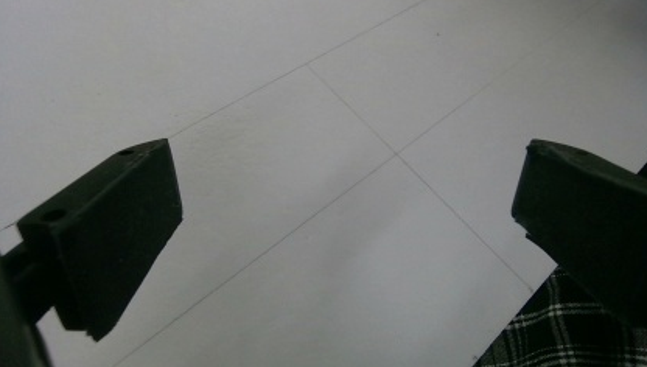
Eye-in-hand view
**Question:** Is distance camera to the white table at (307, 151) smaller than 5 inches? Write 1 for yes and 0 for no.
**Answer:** 0

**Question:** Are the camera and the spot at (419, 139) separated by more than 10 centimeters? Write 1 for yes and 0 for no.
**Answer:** 1

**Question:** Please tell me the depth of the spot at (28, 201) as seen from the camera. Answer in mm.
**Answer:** 177

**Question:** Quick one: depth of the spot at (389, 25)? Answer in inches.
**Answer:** 10.3

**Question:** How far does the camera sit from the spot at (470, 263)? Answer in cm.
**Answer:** 18.5

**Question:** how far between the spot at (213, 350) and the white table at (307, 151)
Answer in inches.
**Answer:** 4.6

